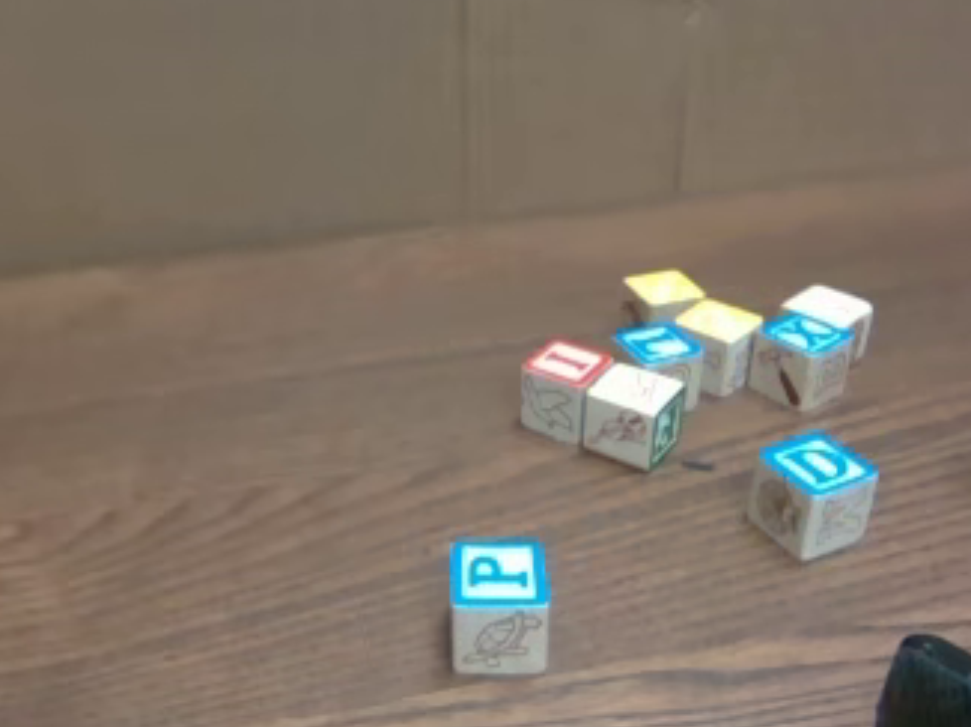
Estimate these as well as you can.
Operator: If a wiper moved rightward across the whole photo, which would it pass later, the cream-faced block located at x=495, y=585 or the cream picture cube located at x=814, y=481?
Robot: the cream picture cube
Operator: Counting the cream picture cube located at x=814, y=481 and the cream-faced block located at x=495, y=585, how many lie further left in the image than the cream-faced block located at x=495, y=585: none or one?
Robot: none
